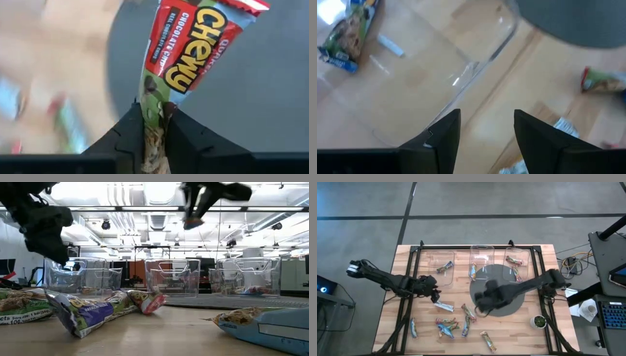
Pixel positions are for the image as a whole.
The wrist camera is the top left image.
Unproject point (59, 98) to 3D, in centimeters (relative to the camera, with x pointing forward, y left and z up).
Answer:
(28.3, 14.0, -1.7)

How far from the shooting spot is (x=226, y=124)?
262 mm

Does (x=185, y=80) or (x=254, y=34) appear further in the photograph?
(x=254, y=34)

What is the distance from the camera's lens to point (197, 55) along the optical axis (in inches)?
3.13

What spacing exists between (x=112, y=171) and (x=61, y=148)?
28.0cm

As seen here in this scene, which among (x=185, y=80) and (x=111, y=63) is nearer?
(x=185, y=80)

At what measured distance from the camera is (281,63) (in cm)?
26.3

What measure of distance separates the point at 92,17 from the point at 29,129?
0.194 metres

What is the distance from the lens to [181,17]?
78 millimetres

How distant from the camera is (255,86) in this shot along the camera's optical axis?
0.864ft

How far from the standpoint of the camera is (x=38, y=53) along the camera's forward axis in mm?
293

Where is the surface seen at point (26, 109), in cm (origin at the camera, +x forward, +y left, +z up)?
(28.6, 19.4, -3.3)

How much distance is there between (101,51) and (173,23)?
22.5 centimetres

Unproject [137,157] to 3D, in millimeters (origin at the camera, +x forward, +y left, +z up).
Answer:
(72, 6, -25)

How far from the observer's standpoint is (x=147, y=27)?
28.2 cm

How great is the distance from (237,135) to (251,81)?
7.0cm

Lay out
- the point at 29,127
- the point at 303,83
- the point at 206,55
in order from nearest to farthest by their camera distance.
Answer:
the point at 206,55 → the point at 303,83 → the point at 29,127

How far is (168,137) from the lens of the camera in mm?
91

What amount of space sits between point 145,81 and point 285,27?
0.856 ft

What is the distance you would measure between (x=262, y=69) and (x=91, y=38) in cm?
23.7

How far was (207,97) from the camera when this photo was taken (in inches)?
10.51

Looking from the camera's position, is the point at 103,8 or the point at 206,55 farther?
the point at 103,8

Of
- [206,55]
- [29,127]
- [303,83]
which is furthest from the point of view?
[29,127]
